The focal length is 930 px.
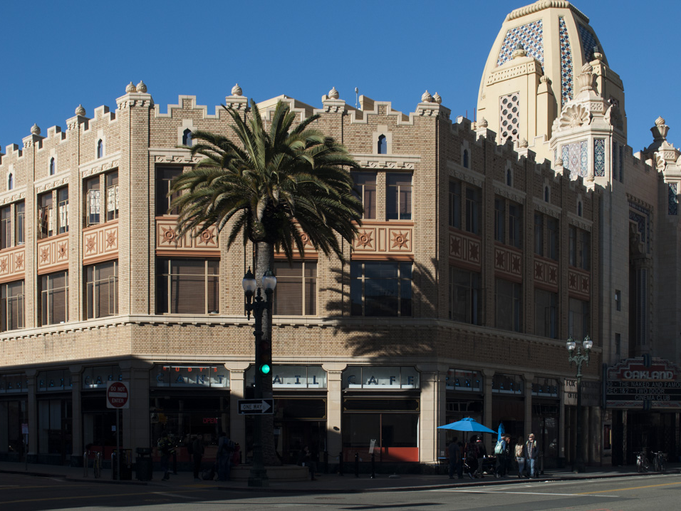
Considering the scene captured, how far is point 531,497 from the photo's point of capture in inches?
1071

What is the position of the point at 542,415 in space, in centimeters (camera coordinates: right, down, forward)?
(1039, 821, 4796)

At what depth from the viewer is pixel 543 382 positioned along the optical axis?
1899 inches

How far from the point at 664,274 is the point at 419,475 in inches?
1163

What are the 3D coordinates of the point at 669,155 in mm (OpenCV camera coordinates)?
(21987, -6703, 62163)

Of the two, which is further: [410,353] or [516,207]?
[516,207]

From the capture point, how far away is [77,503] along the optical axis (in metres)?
23.4

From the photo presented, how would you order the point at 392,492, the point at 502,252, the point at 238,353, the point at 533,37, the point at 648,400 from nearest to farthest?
the point at 392,492
the point at 238,353
the point at 502,252
the point at 648,400
the point at 533,37

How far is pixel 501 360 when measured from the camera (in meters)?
44.6

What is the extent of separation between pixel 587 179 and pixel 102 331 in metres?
29.7

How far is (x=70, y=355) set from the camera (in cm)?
4133

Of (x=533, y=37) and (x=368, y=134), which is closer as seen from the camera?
(x=368, y=134)

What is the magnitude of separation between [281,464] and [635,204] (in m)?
33.5

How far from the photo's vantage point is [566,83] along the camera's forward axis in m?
62.4

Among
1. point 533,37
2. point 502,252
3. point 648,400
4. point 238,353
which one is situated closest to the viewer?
point 238,353

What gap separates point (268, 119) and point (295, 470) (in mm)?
15139

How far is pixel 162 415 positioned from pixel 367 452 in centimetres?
857

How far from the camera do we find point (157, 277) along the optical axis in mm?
38709

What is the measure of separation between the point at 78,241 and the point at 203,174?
10331 millimetres

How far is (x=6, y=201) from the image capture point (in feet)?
154

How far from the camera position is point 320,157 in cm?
3435

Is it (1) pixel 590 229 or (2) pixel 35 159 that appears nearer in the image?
(2) pixel 35 159

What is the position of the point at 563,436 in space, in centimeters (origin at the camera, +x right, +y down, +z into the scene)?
(1175, 955, 4920)
